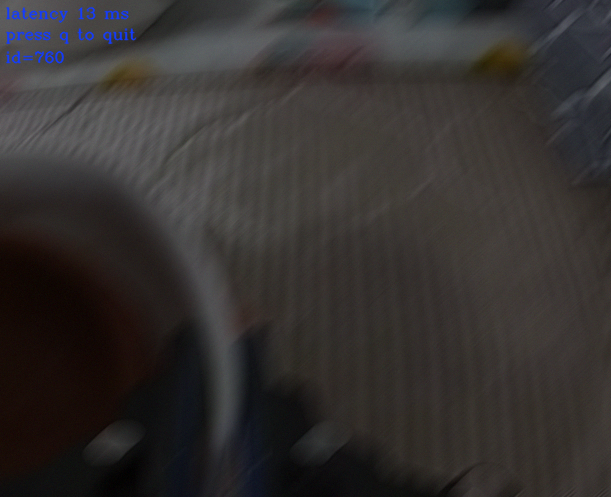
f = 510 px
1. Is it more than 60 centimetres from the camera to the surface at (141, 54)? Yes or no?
No.
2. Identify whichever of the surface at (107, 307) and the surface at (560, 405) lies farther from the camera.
The surface at (560, 405).
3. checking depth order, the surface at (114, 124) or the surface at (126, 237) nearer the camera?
The surface at (126, 237).
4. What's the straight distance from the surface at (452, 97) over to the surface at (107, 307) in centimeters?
25.8 centimetres.
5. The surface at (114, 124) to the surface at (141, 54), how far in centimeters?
5.0 centimetres.
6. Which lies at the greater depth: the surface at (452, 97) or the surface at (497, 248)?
The surface at (452, 97).
